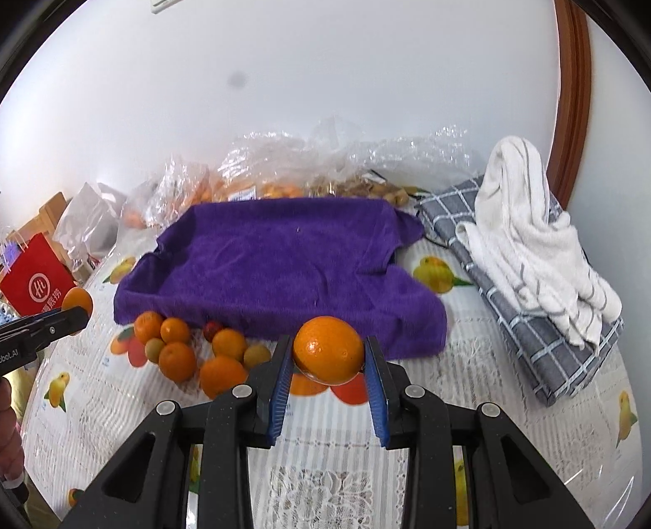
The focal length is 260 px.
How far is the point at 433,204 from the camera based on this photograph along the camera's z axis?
1.097 feet

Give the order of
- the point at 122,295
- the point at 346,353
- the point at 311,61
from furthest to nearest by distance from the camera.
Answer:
1. the point at 311,61
2. the point at 122,295
3. the point at 346,353

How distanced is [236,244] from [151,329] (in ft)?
0.56

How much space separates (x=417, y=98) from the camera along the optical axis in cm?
36.4

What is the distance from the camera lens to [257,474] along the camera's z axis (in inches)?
5.65

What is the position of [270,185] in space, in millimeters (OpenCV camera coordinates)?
(-95, -138, 421)

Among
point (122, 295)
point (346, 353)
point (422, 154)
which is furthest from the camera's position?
point (422, 154)

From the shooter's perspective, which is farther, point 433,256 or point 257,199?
point 257,199

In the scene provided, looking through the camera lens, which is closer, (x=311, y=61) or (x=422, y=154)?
(x=422, y=154)

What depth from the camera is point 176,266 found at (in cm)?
33.1

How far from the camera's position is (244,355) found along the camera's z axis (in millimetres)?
209

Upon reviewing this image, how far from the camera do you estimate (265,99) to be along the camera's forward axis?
395 mm

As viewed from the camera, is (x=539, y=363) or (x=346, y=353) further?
(x=539, y=363)

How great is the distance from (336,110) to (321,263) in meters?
0.29

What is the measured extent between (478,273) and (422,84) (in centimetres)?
34.1

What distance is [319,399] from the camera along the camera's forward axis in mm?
193

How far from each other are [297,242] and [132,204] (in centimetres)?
38.2

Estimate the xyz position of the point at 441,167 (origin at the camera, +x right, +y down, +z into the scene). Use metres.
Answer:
(0.172, -0.147, 0.335)

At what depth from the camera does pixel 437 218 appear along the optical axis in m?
0.31

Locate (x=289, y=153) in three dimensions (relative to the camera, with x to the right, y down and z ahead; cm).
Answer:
(-6.0, -18.9, 40.5)

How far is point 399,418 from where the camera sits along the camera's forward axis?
65 millimetres

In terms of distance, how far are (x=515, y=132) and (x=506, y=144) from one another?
0.690ft

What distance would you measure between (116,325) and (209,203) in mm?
247
